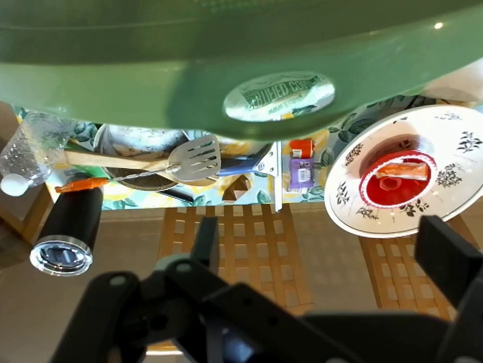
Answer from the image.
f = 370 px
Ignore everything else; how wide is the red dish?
5.7 inches.
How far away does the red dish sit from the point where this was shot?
29.5 inches.
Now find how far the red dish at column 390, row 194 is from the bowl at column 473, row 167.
6.5 inches.
